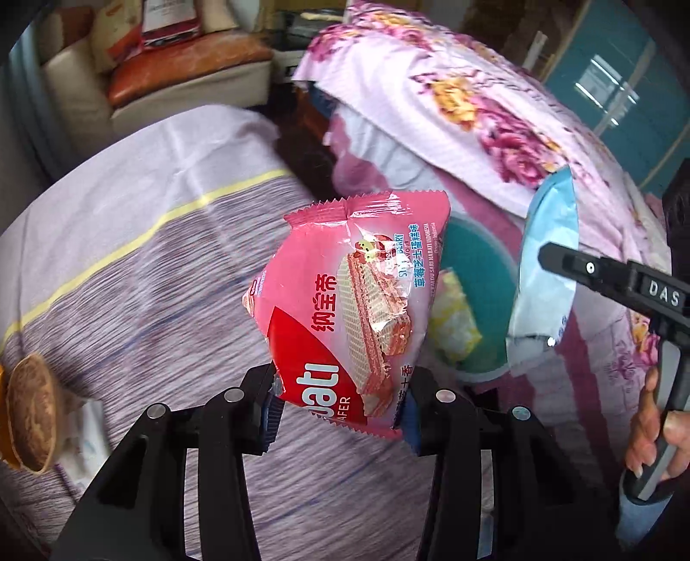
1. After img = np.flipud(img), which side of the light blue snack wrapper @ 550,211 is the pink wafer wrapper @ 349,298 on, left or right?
left
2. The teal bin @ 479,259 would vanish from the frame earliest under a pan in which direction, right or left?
left
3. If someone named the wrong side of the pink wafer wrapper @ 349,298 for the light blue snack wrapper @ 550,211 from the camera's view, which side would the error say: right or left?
left
